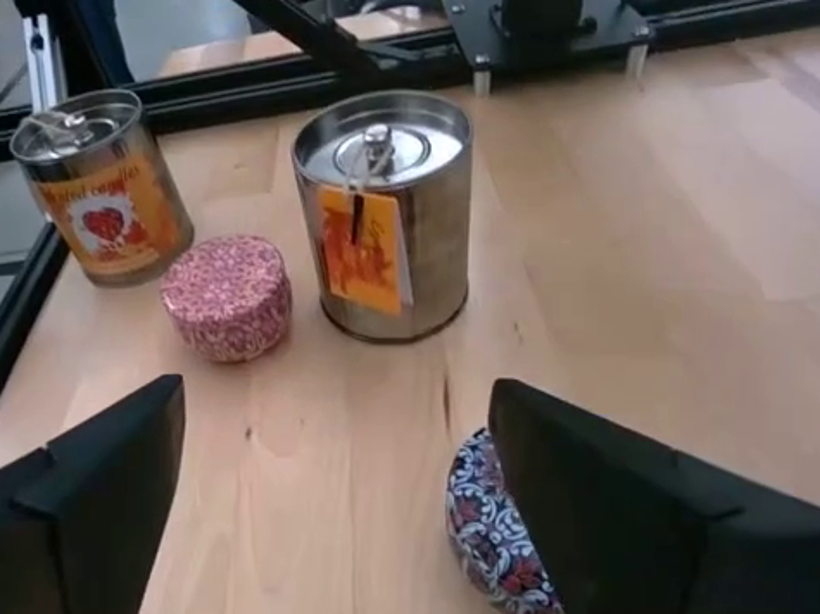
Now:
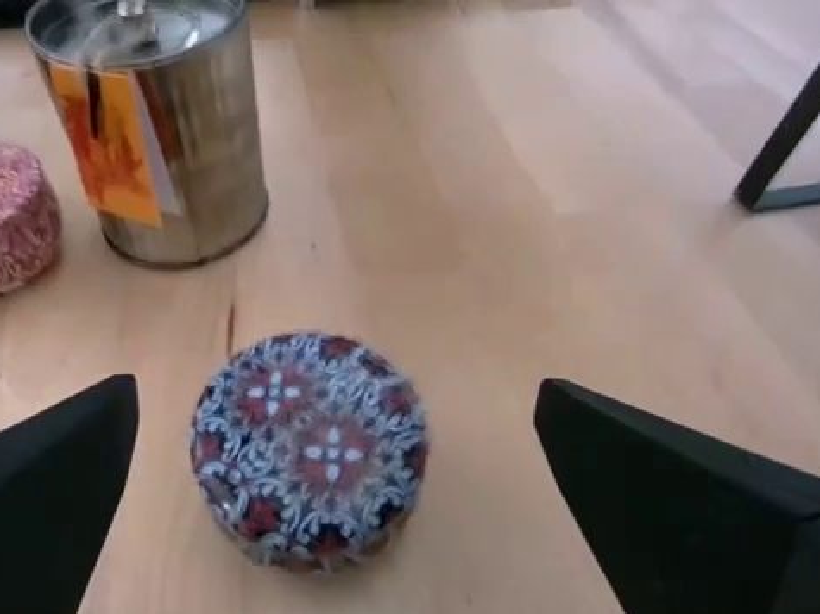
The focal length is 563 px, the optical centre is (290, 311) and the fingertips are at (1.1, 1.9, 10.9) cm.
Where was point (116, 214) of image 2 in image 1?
[350, 300]
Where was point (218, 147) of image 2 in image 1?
[441, 246]
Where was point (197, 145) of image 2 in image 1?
[426, 246]
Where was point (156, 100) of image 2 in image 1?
[404, 214]
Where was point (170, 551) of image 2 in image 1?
[417, 594]
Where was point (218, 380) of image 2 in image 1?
[466, 451]
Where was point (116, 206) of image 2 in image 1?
[357, 295]
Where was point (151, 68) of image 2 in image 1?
[402, 188]
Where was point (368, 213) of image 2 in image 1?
[565, 295]
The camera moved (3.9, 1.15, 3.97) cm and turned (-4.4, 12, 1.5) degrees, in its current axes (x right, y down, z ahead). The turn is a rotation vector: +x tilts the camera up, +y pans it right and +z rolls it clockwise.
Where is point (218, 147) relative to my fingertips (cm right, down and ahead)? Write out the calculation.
Same point in image 1: (441, 246)
Lens distortion: small
Corrected for the turn = (441, 246) rotated by (4.4, -12, -1.5) degrees = (318, 202)
Parallax in x = 318 - 218 = 100 px
Pixels from centre = 318 - 290 = 28 px
Depth = (focal length · move right - pixels from centre · move ahead) / parallax = (563 · 3.9 - 28 · 3.97) / 100 = (2195.7 - 111.16) / 100 = 2084.54 / 100 = 20.8 cm
Right of the camera = (x - centre x) · depth / focal length = (218 - 290) · 20.8 / 563 = -2.7 cm
Down from the camera = (y - centre y) · depth / focal length = (147 - 311) · 20.8 / 563 = -6.1 cm
From the fingertips = (right, down, depth) - fingertips = (-2.7, -6.1, 20.8) - (1.1, 1.9, 10.9) = (-3.8, -8.0, 9.9) cm
Between the fingers? no
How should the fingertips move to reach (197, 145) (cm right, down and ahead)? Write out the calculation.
Same point in image 1: (426, 246)
Lens distortion: small
Corrected for the turn = (426, 246) rotated by (4.4, -12, -1.5) degrees = (304, 202)
Parallax in x = 304 - 197 = 107 px
Pixels from centre = 304 - 290 = 14 px
Depth = (focal length · move right - pixels from centre · move ahead) / parallax = (563 · 3.9 - 14 · 3.97) / 107 = (2195.7 - 55.58) / 107 = 2140.12 / 107 = 20.0 cm
Right of the camera = (x - centre x) · depth / focal length = (197 - 290) · 20.0 / 563 = -3.3 cm
Down from the camera = (y - centre y) · depth / focal length = (145 - 311) · 20.0 / 563 = -5.9 cm
From the fingertips = (right, down, depth) - fingertips = (-3.3, -5.9, 20.0) - (1.1, 1.9, 10.9) = (-4.4, -7.8, 9.1) cm
Between the fingers? no
